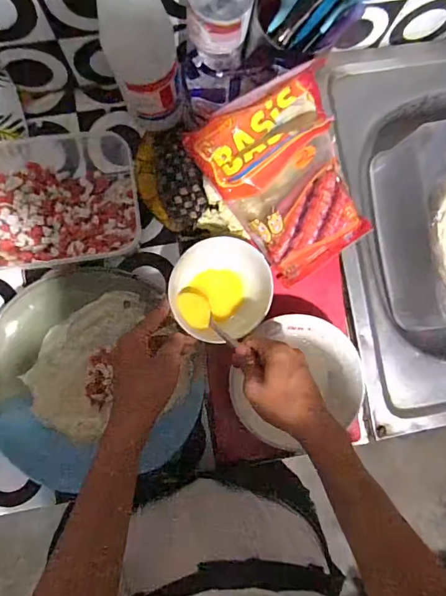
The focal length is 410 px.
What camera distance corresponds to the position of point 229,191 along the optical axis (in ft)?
1.469

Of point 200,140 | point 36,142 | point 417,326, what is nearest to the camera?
point 200,140

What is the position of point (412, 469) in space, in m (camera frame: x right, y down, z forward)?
(0.629, 0.567, 1.360)

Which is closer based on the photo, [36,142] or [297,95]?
[297,95]

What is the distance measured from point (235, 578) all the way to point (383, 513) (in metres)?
0.139

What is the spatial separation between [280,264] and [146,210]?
18.2 cm

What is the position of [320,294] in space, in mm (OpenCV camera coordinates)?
(123, -4, 520)

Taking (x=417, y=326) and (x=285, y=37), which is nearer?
(x=285, y=37)

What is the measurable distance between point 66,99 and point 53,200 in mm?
139

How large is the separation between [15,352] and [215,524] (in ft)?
0.981

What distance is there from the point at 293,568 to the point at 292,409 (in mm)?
142

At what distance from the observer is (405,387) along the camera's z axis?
20.92 inches

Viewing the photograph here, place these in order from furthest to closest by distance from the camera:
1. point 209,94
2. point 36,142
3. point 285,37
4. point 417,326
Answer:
point 417,326 → point 36,142 → point 209,94 → point 285,37

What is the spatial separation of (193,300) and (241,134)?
190 millimetres

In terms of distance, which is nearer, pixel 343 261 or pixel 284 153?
pixel 284 153

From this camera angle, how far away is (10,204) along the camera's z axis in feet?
1.551

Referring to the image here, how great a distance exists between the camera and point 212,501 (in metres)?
0.433

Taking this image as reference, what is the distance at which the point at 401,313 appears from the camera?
618 millimetres

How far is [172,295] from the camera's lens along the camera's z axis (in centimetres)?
46.4

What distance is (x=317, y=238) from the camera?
492mm

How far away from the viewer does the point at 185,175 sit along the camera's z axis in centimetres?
52.0

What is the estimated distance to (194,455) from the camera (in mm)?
498

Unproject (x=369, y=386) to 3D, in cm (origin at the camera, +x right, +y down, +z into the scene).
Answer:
(18.8, 11.3, 52.6)
